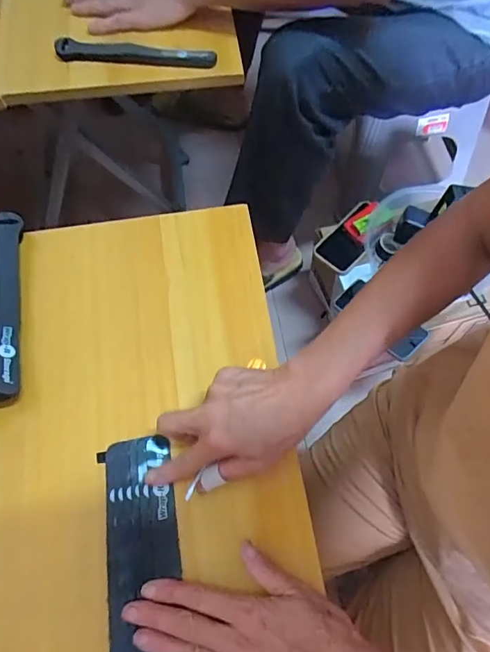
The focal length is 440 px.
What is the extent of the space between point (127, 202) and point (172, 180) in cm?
15.0

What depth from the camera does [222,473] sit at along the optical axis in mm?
336

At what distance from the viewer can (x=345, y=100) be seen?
66.0cm

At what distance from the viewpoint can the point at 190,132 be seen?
1144mm

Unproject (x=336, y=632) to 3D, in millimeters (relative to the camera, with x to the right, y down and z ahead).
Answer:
(60, 203, 269)

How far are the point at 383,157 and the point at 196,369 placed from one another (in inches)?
30.98

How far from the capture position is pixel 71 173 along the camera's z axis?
118.6cm

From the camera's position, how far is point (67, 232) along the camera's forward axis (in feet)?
1.568

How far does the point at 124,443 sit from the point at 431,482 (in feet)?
0.874

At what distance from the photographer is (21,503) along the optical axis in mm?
360

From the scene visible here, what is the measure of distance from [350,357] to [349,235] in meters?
0.554

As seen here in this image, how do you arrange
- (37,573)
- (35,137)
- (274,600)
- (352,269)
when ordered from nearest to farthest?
(274,600) → (37,573) → (352,269) → (35,137)

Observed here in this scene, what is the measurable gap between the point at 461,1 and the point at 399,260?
21.99 inches

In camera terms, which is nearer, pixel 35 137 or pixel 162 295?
pixel 162 295

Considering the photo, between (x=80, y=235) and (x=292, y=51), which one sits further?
(x=292, y=51)

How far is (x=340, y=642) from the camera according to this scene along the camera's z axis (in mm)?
263

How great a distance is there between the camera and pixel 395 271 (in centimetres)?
35.2

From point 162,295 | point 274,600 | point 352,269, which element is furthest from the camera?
point 352,269

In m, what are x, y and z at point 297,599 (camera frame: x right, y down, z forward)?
(0.036, 0.191, 0.287)

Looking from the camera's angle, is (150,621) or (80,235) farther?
(80,235)

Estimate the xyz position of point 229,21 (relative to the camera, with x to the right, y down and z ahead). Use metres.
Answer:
(-0.019, -0.401, 0.630)

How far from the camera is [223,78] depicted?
0.592 meters
